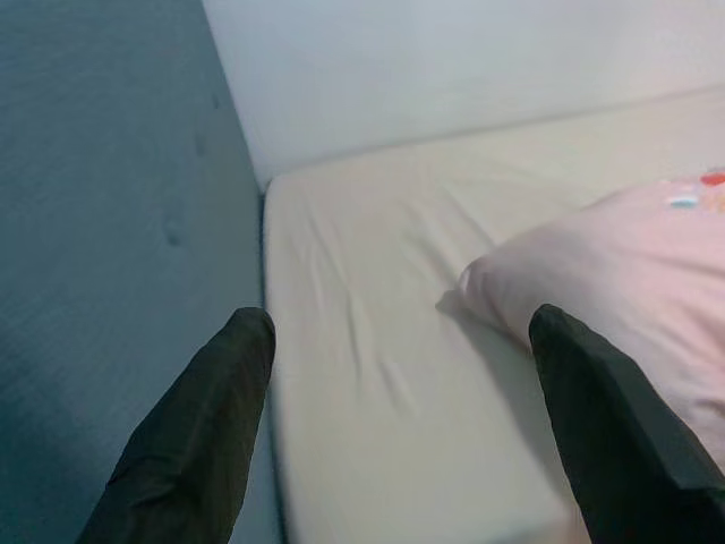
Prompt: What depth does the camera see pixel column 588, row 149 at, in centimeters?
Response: 97.8

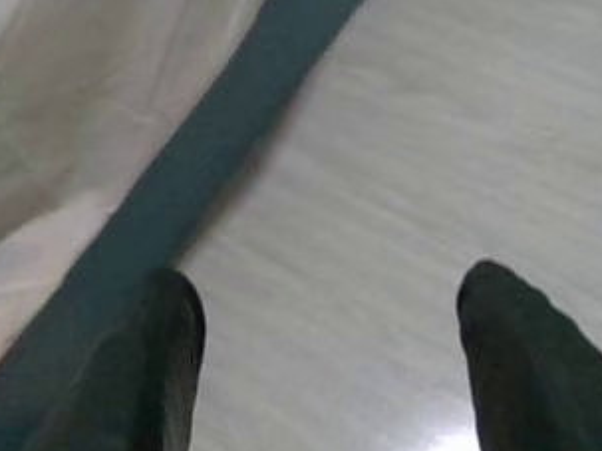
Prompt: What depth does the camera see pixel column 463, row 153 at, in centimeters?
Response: 89.8

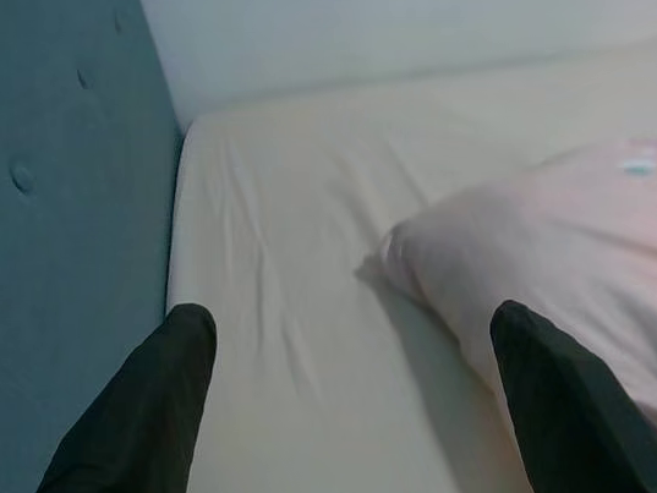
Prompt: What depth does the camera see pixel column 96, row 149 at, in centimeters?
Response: 51.9

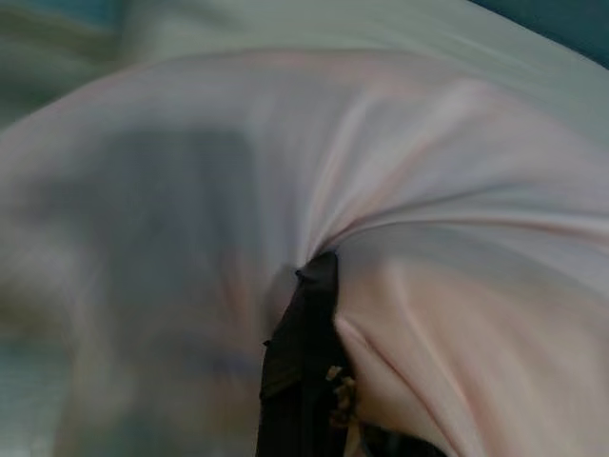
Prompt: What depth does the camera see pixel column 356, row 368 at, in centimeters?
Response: 6.7

